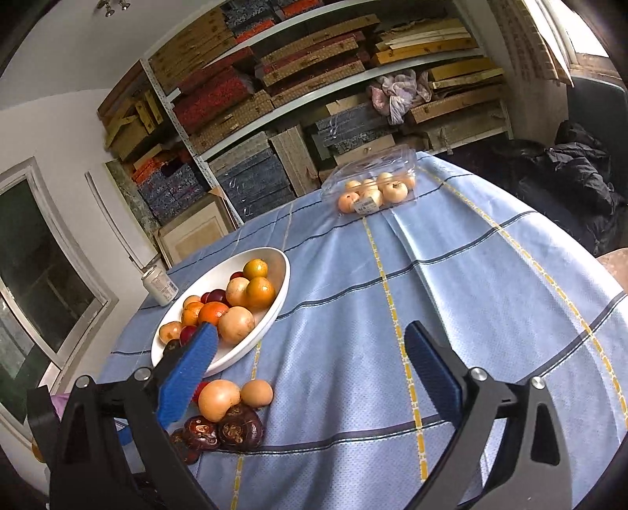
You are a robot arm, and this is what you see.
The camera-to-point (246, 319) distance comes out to 0.261 meters.
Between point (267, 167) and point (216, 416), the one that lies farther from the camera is point (267, 167).
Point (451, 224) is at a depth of 0.274 meters.
